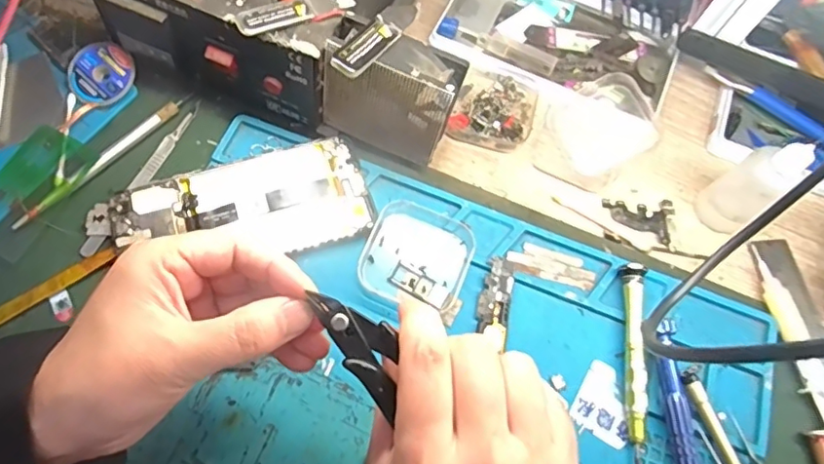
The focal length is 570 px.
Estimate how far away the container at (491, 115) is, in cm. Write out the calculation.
Edge pixels: (453, 107), (532, 128)
Actual size ≈ 5.9 cm
Size in pixels = sqrt((532 - 453)^2 + (128 - 107)^2) = 82 px
Distance from the camera = focal length * actual size / size in pixels = 570 * 5.9 / 82 = 41.0 cm
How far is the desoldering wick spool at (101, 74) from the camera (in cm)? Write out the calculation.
Edge pixels: (66, 74), (135, 74)
Actual size ≈ 4.9 cm
Size in pixels = 135 - 66 = 69 px
Distance from the camera = focal length * actual size / size in pixels = 570 * 4.9 / 69 = 40.5 cm
